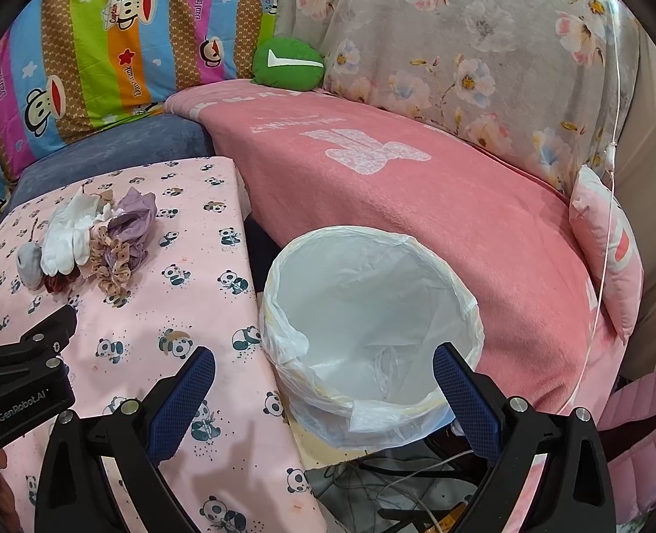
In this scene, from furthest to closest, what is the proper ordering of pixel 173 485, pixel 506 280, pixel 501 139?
1. pixel 501 139
2. pixel 506 280
3. pixel 173 485

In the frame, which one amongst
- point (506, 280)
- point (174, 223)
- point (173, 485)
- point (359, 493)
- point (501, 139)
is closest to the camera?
point (173, 485)

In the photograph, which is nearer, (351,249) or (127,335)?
(127,335)

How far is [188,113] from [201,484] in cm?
99.4

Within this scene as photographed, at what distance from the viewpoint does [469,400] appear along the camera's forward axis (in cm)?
7.6

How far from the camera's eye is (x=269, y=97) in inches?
32.21

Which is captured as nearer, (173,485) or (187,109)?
(173,485)

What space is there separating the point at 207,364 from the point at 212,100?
3.134ft

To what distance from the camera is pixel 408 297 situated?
386 mm

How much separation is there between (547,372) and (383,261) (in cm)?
29.3

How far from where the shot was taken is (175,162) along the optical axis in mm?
479

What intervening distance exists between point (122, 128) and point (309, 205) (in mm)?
883

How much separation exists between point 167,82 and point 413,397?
4.220ft

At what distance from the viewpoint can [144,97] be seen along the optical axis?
73.2 centimetres

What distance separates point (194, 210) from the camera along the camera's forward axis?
1.180 feet

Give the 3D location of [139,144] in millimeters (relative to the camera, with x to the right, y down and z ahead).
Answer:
(-556, -369, 598)

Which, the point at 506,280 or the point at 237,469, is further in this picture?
the point at 506,280

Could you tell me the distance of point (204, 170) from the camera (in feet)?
1.504

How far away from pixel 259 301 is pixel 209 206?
0.186m

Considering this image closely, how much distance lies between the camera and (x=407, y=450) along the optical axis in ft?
2.512

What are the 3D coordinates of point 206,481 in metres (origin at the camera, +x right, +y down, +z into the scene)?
(-0.089, 0.157, 0.136)

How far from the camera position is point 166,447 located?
0.059 meters

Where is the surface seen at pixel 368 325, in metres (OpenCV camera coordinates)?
(0.070, 0.099, 0.448)
